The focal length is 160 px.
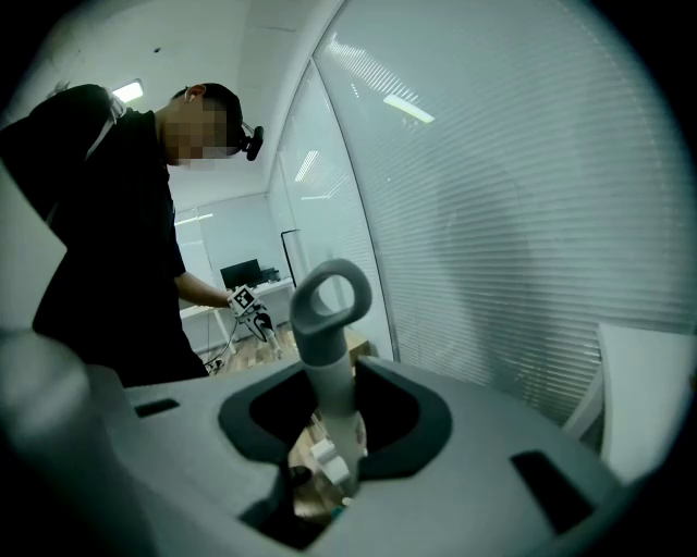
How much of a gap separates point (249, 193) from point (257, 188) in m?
0.151

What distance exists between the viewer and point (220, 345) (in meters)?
2.311

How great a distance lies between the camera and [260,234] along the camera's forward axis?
2572 millimetres

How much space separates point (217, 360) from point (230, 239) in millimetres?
1838

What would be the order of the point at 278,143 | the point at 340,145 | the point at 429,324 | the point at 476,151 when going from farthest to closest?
the point at 278,143 → the point at 340,145 → the point at 429,324 → the point at 476,151

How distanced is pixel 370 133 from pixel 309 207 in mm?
820

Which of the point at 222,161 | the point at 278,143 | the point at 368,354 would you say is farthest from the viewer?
the point at 222,161

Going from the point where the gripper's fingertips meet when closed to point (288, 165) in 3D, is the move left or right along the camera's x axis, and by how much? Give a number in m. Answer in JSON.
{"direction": "left", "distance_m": 0.550}

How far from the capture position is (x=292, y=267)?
1.141 meters

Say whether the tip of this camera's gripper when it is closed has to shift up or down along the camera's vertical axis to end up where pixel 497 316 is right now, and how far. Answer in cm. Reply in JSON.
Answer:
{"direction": "down", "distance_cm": 6.3}

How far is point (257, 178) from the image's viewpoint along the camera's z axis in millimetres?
2406

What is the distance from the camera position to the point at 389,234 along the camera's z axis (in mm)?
685

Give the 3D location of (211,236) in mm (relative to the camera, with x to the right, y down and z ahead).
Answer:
(-2115, -659, 2170)

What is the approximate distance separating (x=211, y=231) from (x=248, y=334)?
1801mm

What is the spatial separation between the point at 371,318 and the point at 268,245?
7.739 ft

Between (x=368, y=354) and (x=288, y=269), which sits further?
(x=288, y=269)

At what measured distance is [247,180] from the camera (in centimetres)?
233.1

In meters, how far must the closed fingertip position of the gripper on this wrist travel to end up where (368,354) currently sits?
1.145

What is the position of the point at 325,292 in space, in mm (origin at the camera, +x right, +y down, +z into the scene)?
(-190, 139, 1583)

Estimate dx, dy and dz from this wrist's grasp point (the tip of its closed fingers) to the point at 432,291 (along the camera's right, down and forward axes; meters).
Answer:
(0.344, -0.003, 0.478)

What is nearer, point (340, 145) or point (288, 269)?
point (340, 145)

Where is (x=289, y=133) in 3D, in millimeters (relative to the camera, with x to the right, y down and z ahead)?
(-505, -1320, 1173)

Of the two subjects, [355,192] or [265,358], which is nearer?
[355,192]

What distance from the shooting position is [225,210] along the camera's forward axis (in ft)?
7.365

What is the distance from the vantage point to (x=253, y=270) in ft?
8.121

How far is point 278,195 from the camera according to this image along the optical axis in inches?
77.02

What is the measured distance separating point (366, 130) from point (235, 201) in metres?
2.654
